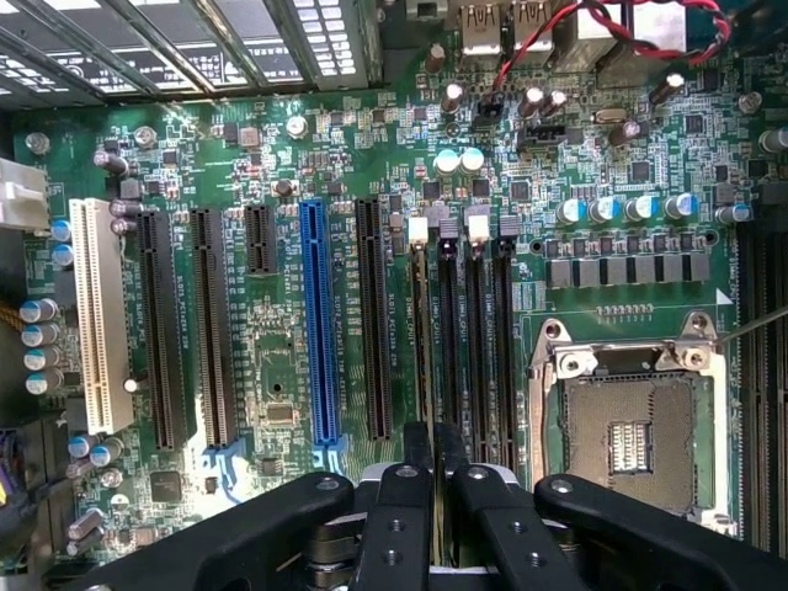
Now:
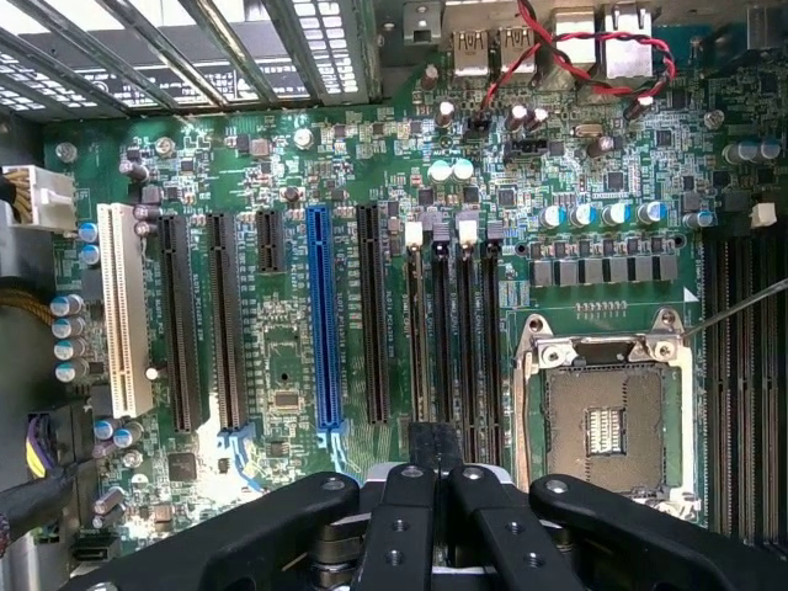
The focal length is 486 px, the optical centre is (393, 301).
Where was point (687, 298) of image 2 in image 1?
[720, 301]
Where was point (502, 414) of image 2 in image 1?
[517, 428]
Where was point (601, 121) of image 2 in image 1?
[624, 105]
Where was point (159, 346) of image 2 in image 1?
[140, 355]
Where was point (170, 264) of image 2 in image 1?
[151, 264]
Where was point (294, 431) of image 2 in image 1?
[288, 447]
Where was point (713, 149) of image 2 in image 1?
[749, 136]
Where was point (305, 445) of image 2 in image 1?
[301, 462]
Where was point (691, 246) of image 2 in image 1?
[724, 243]
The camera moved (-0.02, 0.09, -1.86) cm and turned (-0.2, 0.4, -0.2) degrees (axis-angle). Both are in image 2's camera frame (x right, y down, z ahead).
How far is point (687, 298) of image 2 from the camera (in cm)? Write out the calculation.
Same point in image 1: (720, 301)
Lens distortion: small
Corrected for the turn = (720, 301) rotated by (0.2, -0.4, 0.2) degrees = (715, 300)
Disparity in x = 715 - 687 = 28 px
Pixels from centre = 715 - 393 = 322 px
Depth = (focal length × move right - pixels from centre × move ahead) / disparity = (486 × (-0.02) - 322 × (-1.86)) / 28 = (-9.72 - (-598.92)) / 28 = 589.2 / 28 = 21.0 cm
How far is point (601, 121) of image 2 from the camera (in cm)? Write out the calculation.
Same point in image 1: (624, 105)
Lens distortion: small
Corrected for the turn = (624, 105) rotated by (0.2, -0.4, 0.2) degrees = (621, 104)
Disparity in x = 621 - 601 = 20 px
Pixels from centre = 621 - 393 = 228 px
Depth = (focal length × move right - pixels from centre × move ahead) / disparity = (486 × (-0.02) - 228 × (-1.86)) / 20 = (-9.72 - (-424.08)) / 20 = 414.36 / 20 = 20.7 cm
